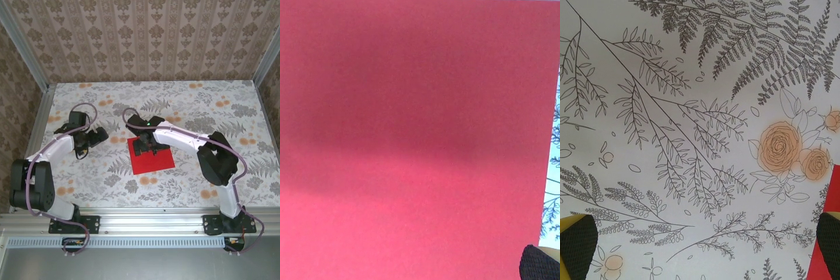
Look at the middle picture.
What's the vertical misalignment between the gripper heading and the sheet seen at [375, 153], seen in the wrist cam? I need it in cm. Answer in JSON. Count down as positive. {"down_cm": -1.7}
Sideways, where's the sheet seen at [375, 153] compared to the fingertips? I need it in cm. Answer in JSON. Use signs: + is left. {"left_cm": 0.9}
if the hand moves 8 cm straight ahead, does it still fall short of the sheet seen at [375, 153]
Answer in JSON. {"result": false}
